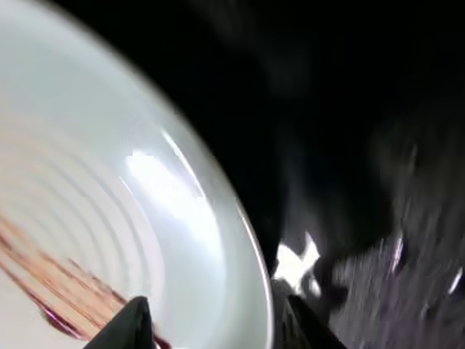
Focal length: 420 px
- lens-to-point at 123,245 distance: 12.7 cm
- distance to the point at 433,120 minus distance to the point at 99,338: 2.6 cm
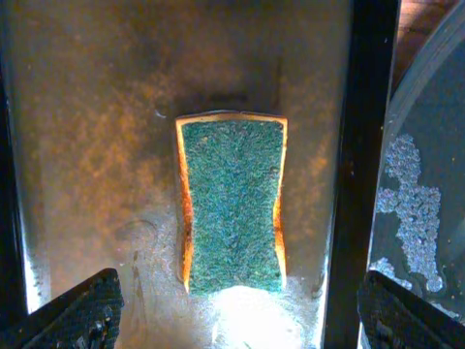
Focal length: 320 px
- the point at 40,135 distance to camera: 16.6 cm
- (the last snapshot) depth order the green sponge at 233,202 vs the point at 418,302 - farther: the green sponge at 233,202
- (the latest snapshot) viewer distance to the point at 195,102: 16.7 cm
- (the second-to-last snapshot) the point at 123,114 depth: 10.6 cm
